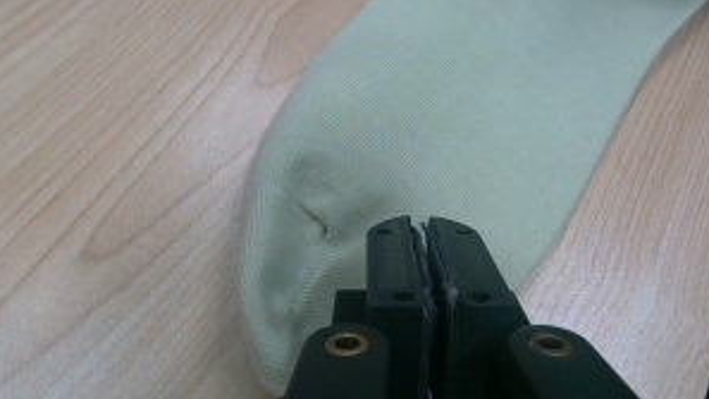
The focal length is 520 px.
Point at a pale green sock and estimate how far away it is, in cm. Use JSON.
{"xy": [457, 106], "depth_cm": 13.7}
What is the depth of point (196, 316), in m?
0.105
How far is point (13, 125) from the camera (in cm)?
11.9
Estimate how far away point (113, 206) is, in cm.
11.3
